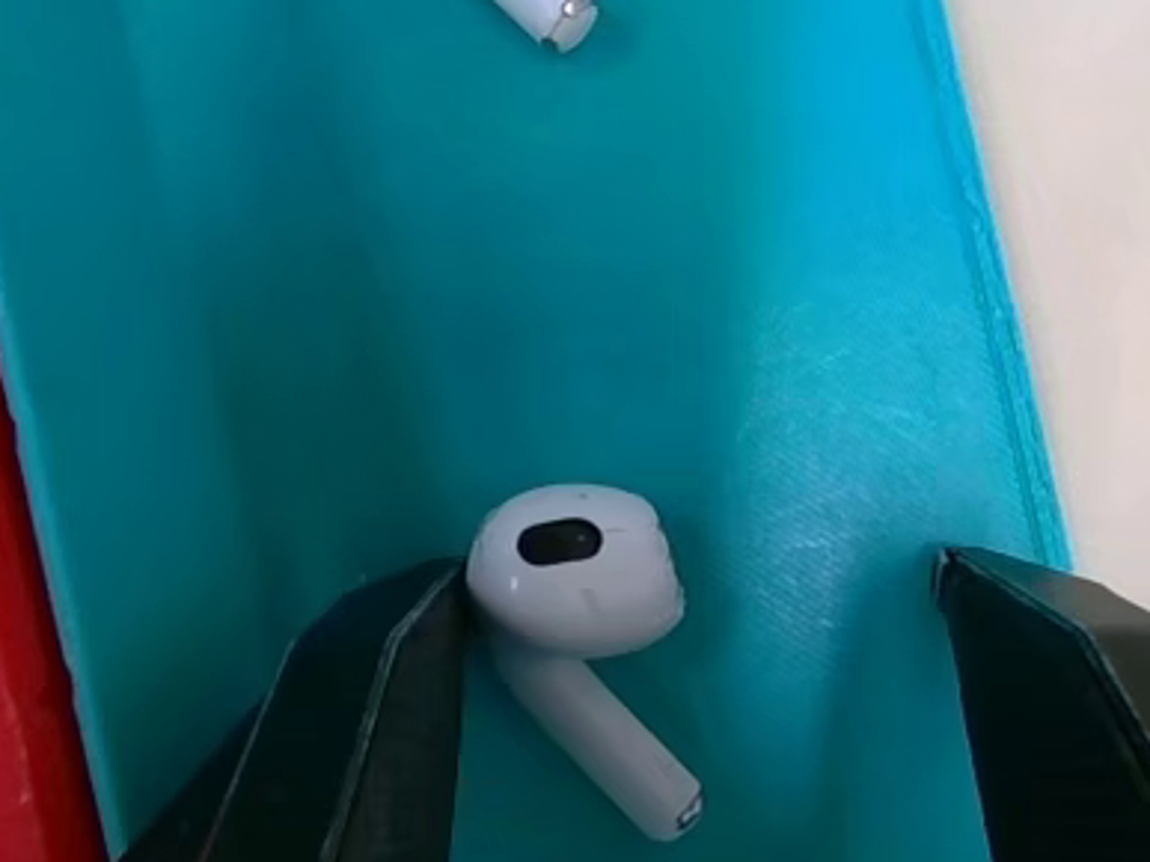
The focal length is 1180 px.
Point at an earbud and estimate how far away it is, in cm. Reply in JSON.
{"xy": [580, 601], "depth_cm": 9.1}
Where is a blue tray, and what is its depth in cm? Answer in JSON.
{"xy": [239, 325], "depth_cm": 9.8}
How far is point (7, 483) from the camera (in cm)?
9.1
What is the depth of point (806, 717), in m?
0.10
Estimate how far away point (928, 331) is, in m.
0.11
